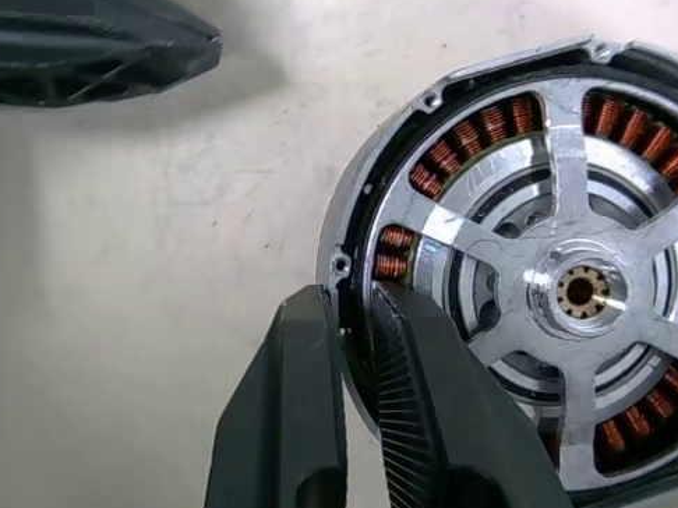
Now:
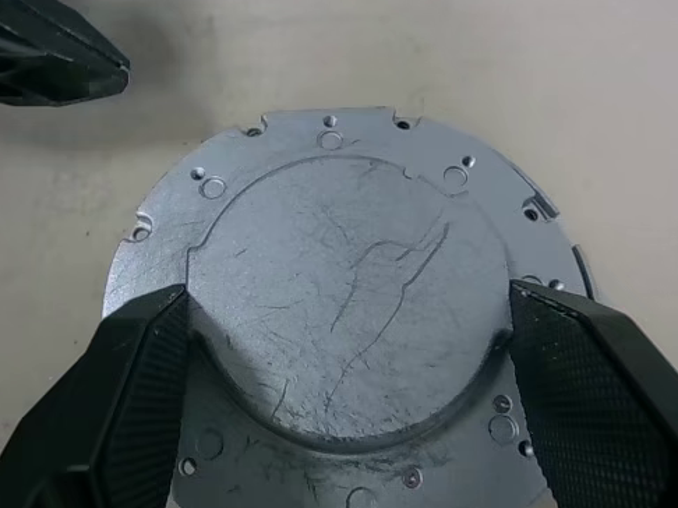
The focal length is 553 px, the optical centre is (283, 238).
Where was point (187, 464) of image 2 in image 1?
hidden
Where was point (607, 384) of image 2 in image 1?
on the gripper
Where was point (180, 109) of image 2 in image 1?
[271, 73]
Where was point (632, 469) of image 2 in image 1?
on the gripper
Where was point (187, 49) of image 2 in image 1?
[259, 2]
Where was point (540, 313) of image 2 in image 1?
on the gripper
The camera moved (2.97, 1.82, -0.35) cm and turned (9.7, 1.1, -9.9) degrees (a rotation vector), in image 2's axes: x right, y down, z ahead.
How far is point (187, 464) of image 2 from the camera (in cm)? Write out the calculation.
In image 1: hidden, so can't triangulate
Estimated depth ≈ 9.1 cm
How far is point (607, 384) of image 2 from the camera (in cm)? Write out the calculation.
In image 1: it moves with the camera, so can't triangulate
Estimated depth ≈ 6.8 cm
